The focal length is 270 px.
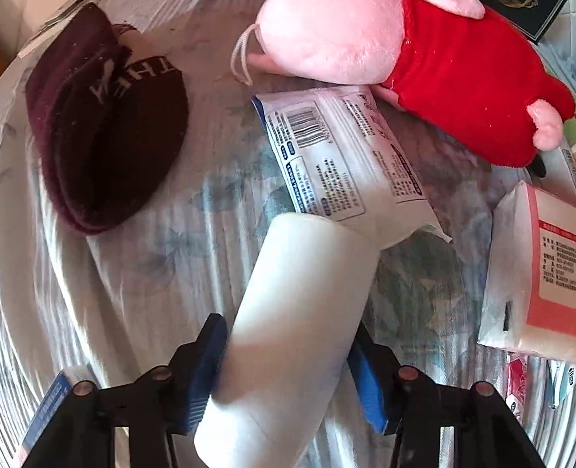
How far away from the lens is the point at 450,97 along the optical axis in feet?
0.364

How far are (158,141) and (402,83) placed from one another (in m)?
0.140

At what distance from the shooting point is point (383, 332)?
0.400 ft

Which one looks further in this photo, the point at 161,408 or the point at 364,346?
the point at 364,346

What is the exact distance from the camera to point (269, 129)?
0.441 ft

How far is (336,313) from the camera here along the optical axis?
8.9 cm

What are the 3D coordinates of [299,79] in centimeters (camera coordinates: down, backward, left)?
(-10.3, -16.2, -0.8)

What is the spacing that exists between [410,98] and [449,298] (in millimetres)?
113

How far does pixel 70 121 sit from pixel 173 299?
0.106 m

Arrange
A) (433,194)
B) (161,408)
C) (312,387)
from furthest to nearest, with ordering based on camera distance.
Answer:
(433,194), (312,387), (161,408)

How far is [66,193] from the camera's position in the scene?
0.317 ft

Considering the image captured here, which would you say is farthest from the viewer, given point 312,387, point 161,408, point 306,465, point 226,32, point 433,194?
point 226,32

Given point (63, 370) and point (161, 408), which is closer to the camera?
point (161, 408)

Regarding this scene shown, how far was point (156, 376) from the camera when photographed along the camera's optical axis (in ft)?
0.225

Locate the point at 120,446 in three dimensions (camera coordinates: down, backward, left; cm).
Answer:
(11.3, -9.2, 9.1)

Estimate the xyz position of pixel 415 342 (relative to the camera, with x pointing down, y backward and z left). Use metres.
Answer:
(0.054, -0.120, -0.065)

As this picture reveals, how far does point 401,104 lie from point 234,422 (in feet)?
0.586

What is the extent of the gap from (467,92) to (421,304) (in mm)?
112

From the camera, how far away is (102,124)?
0.362 feet

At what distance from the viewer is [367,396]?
0.077 m

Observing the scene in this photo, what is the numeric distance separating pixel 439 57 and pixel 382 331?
5.48 inches

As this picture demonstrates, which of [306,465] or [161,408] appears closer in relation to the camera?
[161,408]

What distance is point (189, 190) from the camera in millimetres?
140
